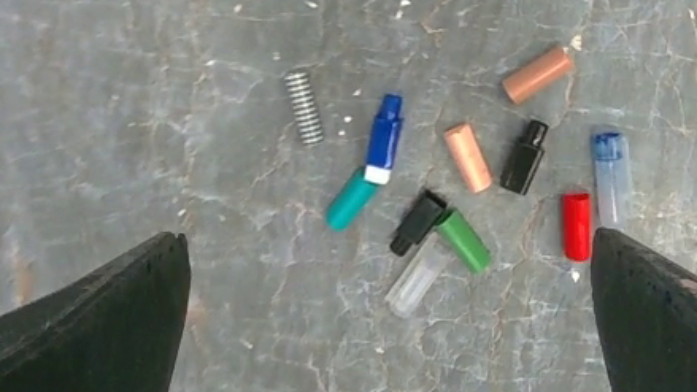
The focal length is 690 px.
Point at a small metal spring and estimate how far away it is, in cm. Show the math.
Location: (305, 107)
Endpoints: (294, 71), (313, 144)
Apparent size = √((313 − 294)² + (144 − 71)²) = 75 px
Physical size ≈ 3.6 cm
Distance = focal length × physical size ÷ apparent size = 690 × 3.6 ÷ 75 = 33.1 cm
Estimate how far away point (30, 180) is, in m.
0.36
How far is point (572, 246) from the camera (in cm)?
32.0
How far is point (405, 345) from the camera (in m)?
0.35
